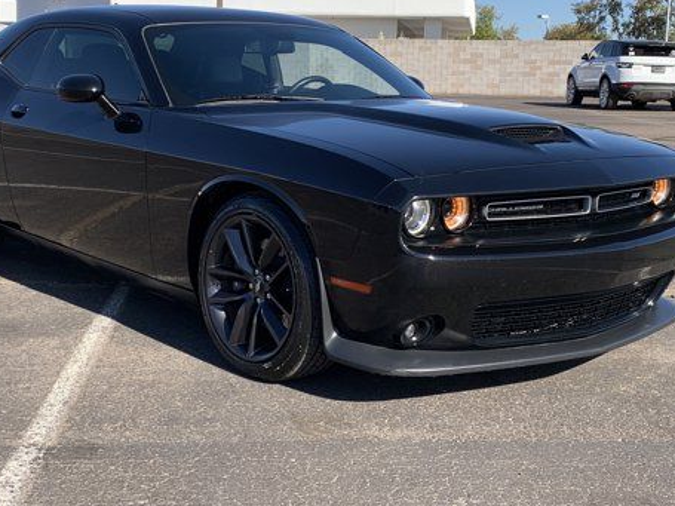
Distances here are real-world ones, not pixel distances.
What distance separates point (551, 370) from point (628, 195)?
2.59 ft

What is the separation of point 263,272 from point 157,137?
0.82 meters

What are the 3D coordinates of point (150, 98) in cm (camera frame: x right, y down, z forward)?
(-80, -66, 427)

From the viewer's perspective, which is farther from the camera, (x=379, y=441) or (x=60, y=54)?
(x=60, y=54)

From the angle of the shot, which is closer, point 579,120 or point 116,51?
point 116,51

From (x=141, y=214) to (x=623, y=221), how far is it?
1.93m

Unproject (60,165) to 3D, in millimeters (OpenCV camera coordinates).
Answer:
(-1300, -410, 4656)

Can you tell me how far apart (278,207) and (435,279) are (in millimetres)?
684

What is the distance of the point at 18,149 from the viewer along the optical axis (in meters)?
4.98

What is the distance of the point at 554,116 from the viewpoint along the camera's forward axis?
20.1m

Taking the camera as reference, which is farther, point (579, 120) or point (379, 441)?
point (579, 120)

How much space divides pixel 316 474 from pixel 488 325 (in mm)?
850

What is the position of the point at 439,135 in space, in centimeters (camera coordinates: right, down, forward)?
(38, -44, 376)

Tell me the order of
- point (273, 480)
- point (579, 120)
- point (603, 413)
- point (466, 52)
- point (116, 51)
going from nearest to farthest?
1. point (273, 480)
2. point (603, 413)
3. point (116, 51)
4. point (579, 120)
5. point (466, 52)

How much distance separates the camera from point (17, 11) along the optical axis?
57090 millimetres

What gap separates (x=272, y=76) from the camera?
461 centimetres

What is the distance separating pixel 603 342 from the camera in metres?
3.74

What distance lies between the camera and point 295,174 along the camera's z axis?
351cm

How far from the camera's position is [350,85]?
4.85 meters

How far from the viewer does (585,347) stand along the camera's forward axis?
366 centimetres

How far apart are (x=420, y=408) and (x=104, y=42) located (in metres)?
2.36

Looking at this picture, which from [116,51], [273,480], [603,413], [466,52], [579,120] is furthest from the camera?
[466,52]

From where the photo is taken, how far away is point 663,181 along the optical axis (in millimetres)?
3919
